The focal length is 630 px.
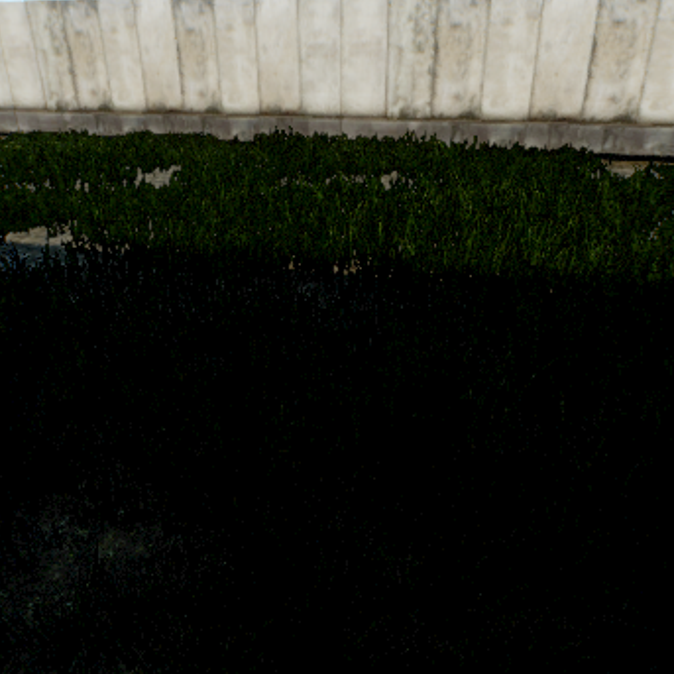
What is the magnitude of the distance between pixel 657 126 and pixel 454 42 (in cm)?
526

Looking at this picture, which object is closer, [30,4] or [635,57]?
[635,57]

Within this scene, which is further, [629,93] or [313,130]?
[313,130]

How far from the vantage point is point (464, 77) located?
16407 mm

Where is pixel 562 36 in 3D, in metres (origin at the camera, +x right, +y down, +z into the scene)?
(5.29, -6.97, 15.44)

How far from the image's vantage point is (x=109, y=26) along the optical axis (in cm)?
1884

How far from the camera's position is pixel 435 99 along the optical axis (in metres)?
16.8

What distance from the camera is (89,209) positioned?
9.85m

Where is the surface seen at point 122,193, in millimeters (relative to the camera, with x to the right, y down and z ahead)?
(-3728, -2445, 11142)

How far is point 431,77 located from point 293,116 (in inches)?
154

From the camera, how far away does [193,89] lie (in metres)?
18.7

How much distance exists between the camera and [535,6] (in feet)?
50.6

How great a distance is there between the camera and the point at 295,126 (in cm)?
1817

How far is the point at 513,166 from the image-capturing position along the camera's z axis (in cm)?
1279

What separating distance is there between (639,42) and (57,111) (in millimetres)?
16576

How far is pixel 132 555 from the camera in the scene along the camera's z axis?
3.16 m

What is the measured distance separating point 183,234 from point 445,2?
1114 centimetres

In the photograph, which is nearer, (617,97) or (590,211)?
(590,211)

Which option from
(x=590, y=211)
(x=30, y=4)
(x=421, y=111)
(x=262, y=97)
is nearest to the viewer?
(x=590, y=211)

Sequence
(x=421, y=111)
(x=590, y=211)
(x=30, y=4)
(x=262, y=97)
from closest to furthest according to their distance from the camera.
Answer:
(x=590, y=211) < (x=421, y=111) < (x=262, y=97) < (x=30, y=4)

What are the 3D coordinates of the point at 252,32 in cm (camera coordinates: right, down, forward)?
(-228, -809, 1763)

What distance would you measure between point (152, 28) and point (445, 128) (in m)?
8.78

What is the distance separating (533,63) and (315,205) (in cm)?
949
